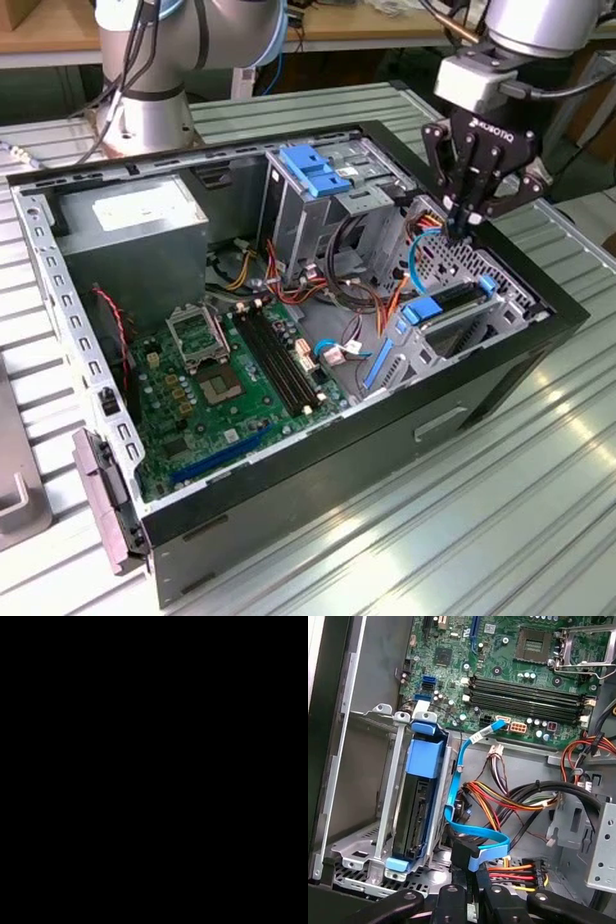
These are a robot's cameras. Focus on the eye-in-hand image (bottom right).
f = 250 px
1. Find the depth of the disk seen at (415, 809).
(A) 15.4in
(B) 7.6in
B
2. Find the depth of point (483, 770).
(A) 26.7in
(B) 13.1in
B
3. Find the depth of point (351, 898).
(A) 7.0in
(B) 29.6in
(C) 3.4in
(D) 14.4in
A
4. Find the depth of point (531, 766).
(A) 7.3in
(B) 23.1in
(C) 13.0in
C
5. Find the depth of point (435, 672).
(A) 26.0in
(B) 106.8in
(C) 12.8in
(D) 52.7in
C
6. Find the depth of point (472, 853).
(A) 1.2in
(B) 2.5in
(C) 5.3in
C
